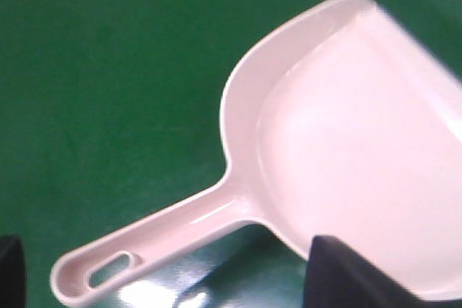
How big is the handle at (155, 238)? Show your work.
Real span ≈ 12.2 cm
Edge pixels: (54, 291), (239, 195)
Apparent span = √((239 − 54)² + (291 − 195)²) = 208 px
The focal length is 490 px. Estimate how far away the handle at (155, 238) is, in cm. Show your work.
Distance = focal length × real span / apparent span = 490 × 12.2 / 208 = 28.7 cm
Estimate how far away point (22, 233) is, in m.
0.42
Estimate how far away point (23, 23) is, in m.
0.53
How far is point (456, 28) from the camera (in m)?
0.36
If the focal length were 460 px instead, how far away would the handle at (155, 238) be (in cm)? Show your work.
Distance = focal length × real span / apparent span = 460 × 12.2 / 208 = 27.0 cm
